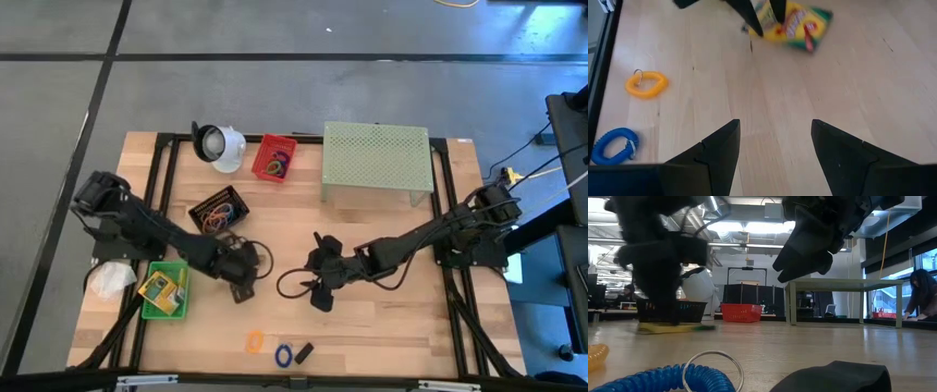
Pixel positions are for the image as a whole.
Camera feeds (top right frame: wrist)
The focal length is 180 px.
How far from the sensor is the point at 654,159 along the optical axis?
0.674ft

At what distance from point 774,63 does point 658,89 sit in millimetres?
163

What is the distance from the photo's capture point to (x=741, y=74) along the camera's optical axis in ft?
0.768

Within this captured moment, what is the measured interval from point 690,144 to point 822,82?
0.561ft

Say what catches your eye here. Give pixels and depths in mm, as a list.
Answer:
- table (871,82): 200 mm
- orange coil (646,84): 254 mm

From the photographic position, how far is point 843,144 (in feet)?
0.241

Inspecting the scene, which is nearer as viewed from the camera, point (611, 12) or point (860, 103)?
point (860, 103)

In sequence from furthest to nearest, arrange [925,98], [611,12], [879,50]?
1. [611,12]
2. [879,50]
3. [925,98]

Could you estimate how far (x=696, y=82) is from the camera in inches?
9.47

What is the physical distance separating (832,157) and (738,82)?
0.167m

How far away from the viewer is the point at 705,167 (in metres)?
0.055

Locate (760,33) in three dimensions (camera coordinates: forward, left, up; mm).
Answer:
(233, 2, 84)

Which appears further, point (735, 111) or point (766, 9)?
point (766, 9)

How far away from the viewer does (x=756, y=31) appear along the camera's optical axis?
231 millimetres

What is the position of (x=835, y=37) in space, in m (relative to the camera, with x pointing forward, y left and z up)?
(0.233, -0.097, 0.079)

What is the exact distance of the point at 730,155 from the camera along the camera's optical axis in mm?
81

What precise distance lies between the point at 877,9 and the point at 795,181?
249mm

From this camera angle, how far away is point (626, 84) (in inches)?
9.77
